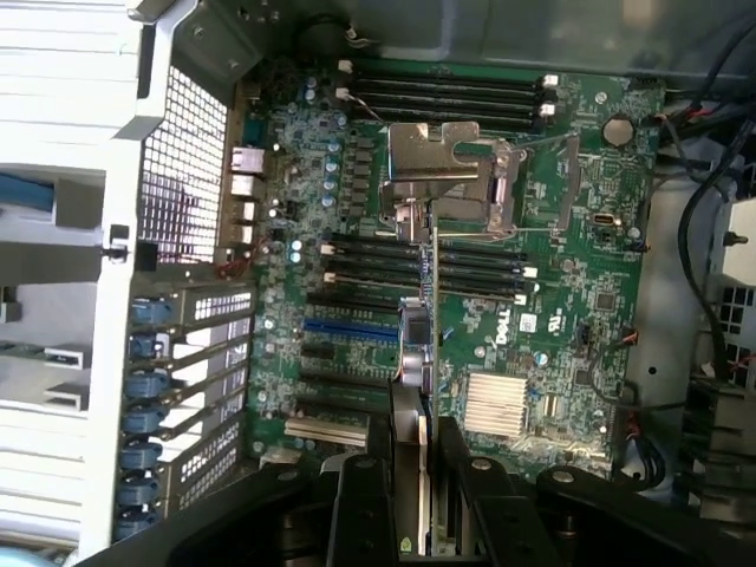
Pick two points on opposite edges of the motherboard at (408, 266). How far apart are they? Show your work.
True span ≈ 28.7 cm
Edge pixels: (254, 256), (638, 282)
Span in pixels = √((638 - 254)² + (282 - 256)²) = 385 px
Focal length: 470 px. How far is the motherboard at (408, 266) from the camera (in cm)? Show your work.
Depth = focal length · true span / span in pixels = 470 · 28.7 / 385 = 35.0 cm
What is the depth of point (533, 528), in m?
0.08
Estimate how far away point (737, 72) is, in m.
0.30
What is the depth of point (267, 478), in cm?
9.9
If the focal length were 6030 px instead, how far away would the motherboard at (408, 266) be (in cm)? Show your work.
Depth = focal length · true span / span in pixels = 6030 · 28.7 / 385 = 449.5 cm
